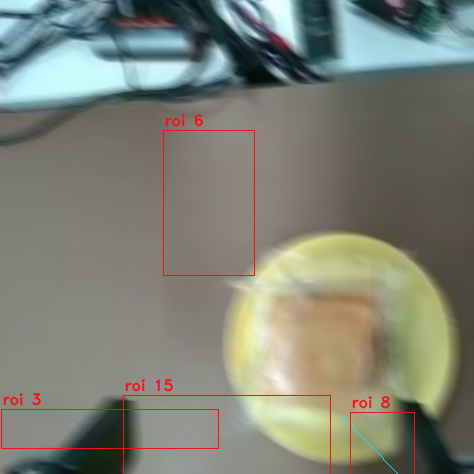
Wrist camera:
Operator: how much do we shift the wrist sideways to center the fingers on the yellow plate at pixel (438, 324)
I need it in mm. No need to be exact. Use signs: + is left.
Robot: -126
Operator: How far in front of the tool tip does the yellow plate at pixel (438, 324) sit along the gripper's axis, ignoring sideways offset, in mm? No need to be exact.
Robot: 218
